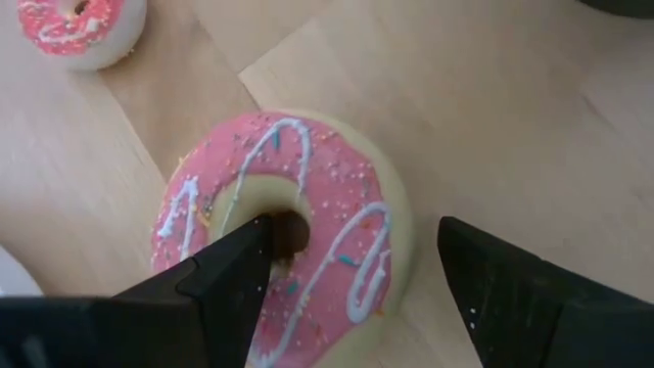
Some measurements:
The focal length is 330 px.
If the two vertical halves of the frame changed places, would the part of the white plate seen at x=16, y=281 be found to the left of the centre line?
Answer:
No.
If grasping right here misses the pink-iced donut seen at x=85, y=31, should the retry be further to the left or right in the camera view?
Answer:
Left.
